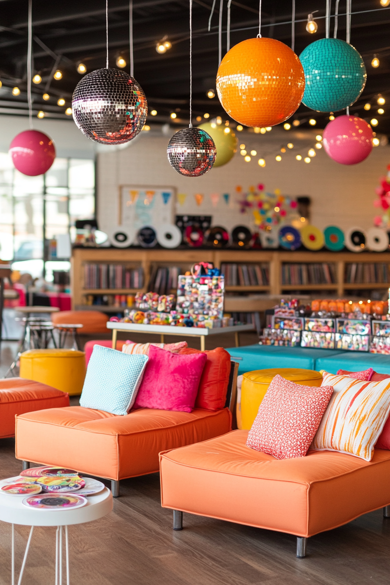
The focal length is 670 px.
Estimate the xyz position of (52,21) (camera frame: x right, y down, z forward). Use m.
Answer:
(-1.58, -3.01, 7.48)

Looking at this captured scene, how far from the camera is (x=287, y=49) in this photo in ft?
11.6

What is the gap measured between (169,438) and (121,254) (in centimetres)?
752

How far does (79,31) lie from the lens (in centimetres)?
795

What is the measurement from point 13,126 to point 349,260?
6.80 meters

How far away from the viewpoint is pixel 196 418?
4379 mm

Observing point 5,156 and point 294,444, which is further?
point 5,156

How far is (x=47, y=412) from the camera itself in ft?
14.3

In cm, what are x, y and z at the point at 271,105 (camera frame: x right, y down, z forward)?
(41, -99, 356)

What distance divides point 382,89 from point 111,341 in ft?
18.2

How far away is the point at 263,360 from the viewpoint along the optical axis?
19.0 ft

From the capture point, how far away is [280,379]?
12.6ft

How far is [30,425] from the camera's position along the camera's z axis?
426 centimetres

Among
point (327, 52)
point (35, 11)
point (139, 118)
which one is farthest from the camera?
point (35, 11)

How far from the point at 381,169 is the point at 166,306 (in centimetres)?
858

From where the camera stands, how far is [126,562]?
306 centimetres

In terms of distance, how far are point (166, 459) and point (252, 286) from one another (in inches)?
351

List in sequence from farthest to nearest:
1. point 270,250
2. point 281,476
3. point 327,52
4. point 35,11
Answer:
point 270,250 → point 35,11 → point 327,52 → point 281,476

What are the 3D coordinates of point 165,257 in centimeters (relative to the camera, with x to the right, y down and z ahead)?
(-52, -60, 1166)

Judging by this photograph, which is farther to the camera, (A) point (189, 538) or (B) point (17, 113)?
(B) point (17, 113)

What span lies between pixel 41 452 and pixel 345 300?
367 cm

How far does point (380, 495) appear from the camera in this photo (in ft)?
11.3

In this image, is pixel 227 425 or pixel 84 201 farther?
pixel 84 201
